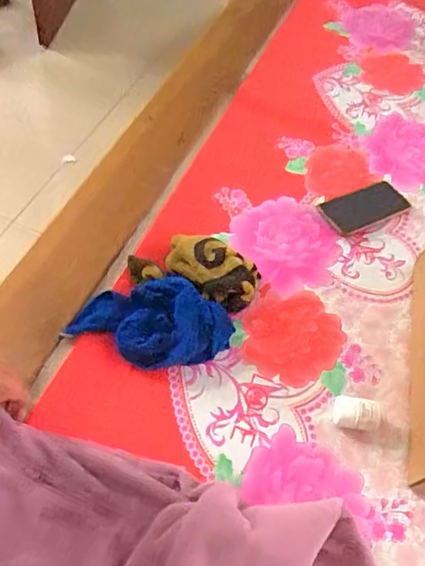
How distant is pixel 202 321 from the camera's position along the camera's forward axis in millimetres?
726

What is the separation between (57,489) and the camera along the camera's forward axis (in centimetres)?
59.7

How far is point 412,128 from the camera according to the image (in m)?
1.007

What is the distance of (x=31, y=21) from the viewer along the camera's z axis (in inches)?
76.31

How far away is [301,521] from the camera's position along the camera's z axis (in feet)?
1.843

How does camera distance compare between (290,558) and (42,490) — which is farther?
(42,490)

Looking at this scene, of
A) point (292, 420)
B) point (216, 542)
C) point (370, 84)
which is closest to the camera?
point (216, 542)

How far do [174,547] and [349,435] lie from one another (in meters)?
0.275

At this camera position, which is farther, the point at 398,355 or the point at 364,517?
the point at 398,355

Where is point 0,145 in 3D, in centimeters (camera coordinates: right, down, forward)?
(-84.1, -54.5, 207.8)

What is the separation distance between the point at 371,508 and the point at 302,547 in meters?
0.144

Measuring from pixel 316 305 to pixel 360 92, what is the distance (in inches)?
19.66

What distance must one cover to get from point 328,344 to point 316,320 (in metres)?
0.040

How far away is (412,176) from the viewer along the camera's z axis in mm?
942

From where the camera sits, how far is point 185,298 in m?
0.721

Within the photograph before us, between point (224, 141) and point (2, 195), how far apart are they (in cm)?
150.9

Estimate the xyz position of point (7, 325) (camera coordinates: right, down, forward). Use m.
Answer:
(-0.310, 0.064, 0.799)

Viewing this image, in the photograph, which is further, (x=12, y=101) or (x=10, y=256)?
(x=12, y=101)

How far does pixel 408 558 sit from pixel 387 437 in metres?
0.138

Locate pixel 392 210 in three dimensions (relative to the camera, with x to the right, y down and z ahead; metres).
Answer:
(0.298, -0.121, 0.892)

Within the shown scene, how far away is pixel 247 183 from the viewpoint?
3.018ft

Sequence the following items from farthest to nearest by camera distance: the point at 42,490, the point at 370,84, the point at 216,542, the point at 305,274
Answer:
the point at 370,84 > the point at 305,274 > the point at 42,490 > the point at 216,542

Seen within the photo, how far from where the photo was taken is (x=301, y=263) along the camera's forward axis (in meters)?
0.829
